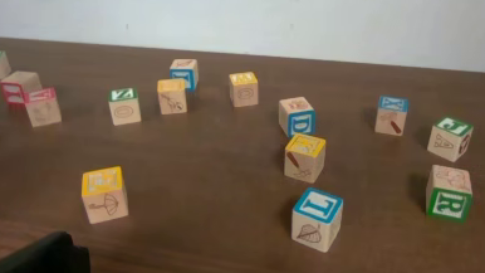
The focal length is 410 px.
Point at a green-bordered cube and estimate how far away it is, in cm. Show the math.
Location: (449, 190)
Endpoints: (445, 218), (453, 168)
Size in pixels = sqrt((453 - 445)^2 + (218 - 168)^2) = 51 px
True size ≈ 4.3 cm
Depth = focal length * true size / size in pixels = 410 * 4.3 / 51 = 34.6 cm
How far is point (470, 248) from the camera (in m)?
0.314
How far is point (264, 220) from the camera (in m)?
0.335
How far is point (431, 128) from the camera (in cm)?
46.2
